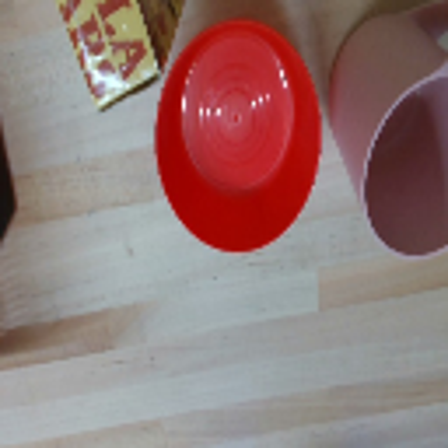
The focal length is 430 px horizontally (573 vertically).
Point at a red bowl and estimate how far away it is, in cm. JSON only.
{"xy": [260, 176], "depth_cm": 35.6}
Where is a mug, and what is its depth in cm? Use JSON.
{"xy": [400, 120], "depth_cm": 35.3}
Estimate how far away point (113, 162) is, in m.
0.349
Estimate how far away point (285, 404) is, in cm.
44.2
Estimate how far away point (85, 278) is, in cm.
38.6
